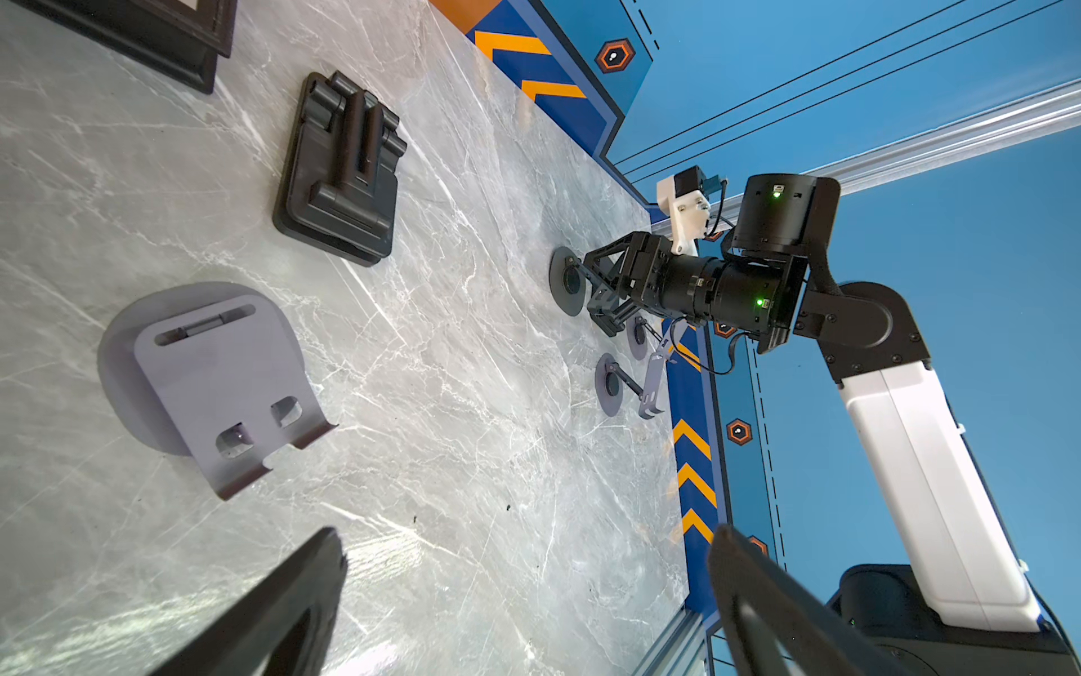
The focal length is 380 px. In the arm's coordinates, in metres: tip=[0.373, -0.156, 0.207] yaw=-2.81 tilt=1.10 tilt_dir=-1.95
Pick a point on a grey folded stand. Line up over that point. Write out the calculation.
Grey folded stand: at (217, 385)
Going straight down, the gripper lands at: (252, 493)
Error right in the image ≈ -0.030 m
Error up in the image ≈ 0.051 m
Image right, in the arm's axes = (cos(yaw), sin(yaw)) = (cos(-2.81), sin(-2.81)) = (-0.946, -0.326)
Image up, in the arm's axes = (-sin(yaw), cos(yaw)) = (0.326, -0.946)
Move = error right × image right + error up × image up = -0.030 × (-0.946, -0.326) + 0.051 × (0.326, -0.946) = (0.045, -0.038) m
Goal = tip + move = (0.373, -0.156) + (0.045, -0.038) = (0.418, -0.194) m
Distance to move = √(0.045² + (-0.038)²) = 0.059 m
Lined up before moving (within 0.02 m)? 0.059 ≥ 0.02, so no
